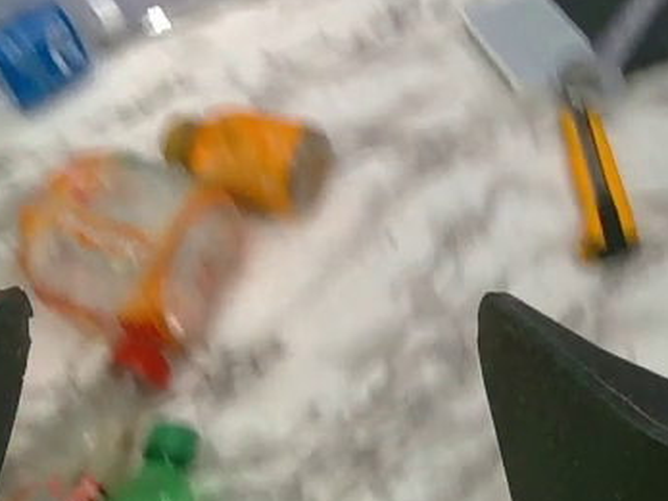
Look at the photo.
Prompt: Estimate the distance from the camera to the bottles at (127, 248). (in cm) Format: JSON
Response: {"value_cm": 48.0}

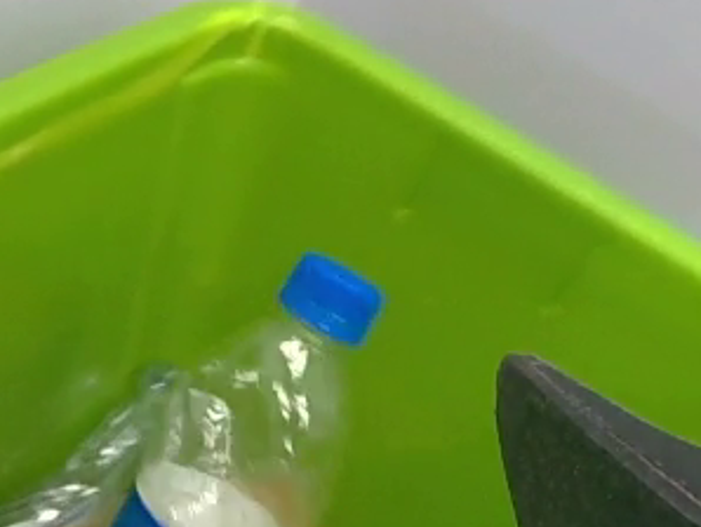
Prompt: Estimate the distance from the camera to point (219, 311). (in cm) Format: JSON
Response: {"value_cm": 47.8}

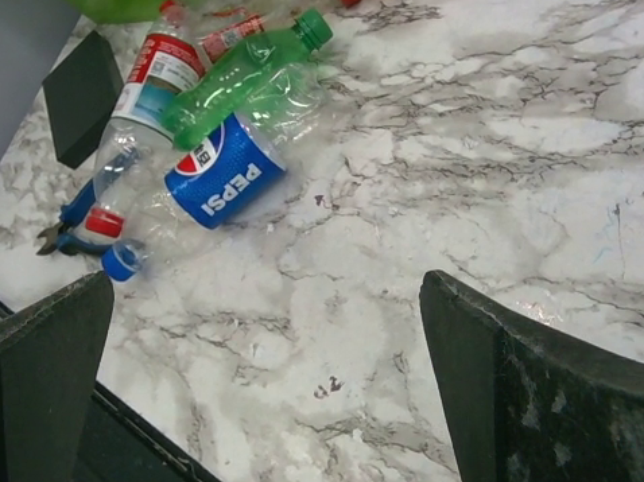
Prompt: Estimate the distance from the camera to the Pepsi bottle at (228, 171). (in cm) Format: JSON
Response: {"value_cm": 38.9}

